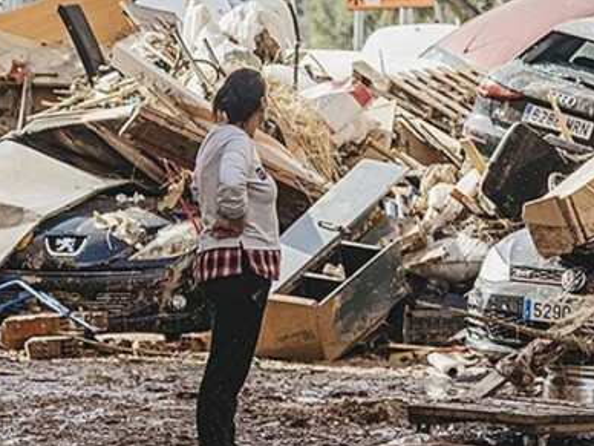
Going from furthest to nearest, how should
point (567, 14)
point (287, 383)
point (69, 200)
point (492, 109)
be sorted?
point (567, 14) → point (492, 109) → point (69, 200) → point (287, 383)

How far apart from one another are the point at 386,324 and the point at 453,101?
22.6ft

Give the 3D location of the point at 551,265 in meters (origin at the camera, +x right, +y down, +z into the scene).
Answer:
(1.58, 0.27, 12.79)

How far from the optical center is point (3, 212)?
1481cm

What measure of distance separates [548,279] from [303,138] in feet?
14.4

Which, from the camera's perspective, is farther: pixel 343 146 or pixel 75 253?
pixel 343 146

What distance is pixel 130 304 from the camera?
46.9ft

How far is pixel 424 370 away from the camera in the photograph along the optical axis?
13.4 metres

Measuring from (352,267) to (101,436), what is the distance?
4567mm

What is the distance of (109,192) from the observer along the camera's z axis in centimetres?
1521

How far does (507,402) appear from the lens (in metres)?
10.1

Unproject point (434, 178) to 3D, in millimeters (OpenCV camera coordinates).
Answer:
(1109, -360, 16641)

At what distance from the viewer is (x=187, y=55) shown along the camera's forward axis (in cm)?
1697

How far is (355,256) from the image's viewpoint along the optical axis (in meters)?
14.4

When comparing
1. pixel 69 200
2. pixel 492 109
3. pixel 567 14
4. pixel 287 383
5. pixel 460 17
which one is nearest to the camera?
pixel 287 383

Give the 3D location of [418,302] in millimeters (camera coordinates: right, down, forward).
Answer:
(863, 565, 14590)

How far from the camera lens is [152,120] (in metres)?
15.0

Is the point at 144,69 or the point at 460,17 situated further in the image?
the point at 460,17

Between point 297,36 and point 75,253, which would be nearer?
point 75,253

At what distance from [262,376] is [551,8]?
48.6 ft

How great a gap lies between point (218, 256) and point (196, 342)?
5415 millimetres

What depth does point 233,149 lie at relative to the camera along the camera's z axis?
870cm

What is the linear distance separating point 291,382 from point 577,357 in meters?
1.85
